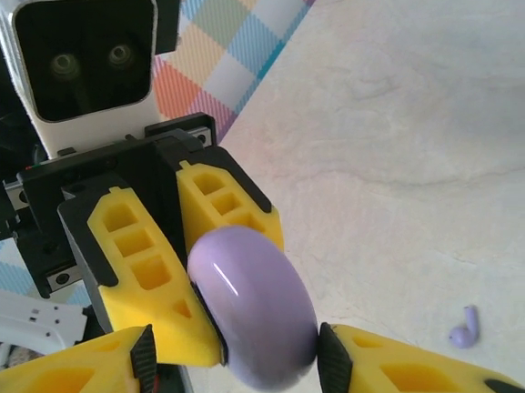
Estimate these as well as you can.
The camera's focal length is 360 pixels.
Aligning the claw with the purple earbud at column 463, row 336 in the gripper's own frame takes 17.1 centimetres right and 12.7 centimetres down.
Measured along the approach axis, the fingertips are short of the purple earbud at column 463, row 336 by 12.6 centimetres.
